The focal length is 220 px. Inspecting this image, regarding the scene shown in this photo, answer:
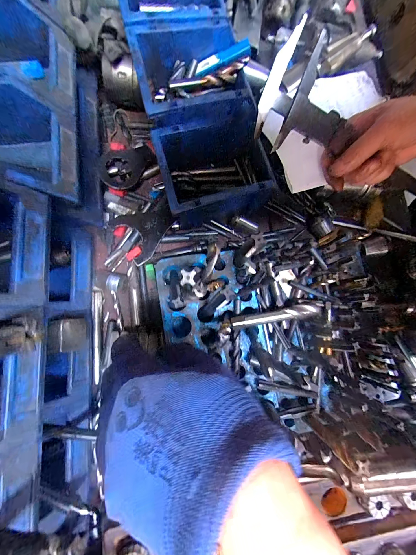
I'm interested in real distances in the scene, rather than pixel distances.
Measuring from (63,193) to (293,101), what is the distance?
26.2 centimetres

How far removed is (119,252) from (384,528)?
46.1 centimetres

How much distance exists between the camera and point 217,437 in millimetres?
104

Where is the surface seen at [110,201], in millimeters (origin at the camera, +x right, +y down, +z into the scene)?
(-143, -111, 329)

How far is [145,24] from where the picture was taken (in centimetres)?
24.4

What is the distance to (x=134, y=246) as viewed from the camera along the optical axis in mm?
322

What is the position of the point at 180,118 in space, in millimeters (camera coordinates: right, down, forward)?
(-31, -177, 250)

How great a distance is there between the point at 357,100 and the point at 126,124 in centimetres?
34.9

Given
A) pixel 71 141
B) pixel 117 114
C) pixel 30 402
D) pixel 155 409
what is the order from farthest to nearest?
pixel 117 114 → pixel 71 141 → pixel 30 402 → pixel 155 409

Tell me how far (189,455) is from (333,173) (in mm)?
307

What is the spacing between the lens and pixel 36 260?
0.201 meters

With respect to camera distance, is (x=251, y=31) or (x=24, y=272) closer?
(x=24, y=272)

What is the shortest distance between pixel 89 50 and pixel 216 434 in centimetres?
43.8

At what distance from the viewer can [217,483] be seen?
9.1 centimetres

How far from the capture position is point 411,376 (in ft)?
1.033

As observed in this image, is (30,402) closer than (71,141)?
Yes

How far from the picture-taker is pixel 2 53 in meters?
0.270

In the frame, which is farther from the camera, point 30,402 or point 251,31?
point 251,31

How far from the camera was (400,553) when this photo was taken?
9.38 inches

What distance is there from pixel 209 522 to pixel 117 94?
471mm

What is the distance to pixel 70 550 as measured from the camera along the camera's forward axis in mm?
211

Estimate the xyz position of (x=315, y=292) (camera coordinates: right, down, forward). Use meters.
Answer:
(0.133, 0.018, 0.277)

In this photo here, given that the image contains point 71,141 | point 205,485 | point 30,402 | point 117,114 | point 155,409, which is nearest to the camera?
point 205,485
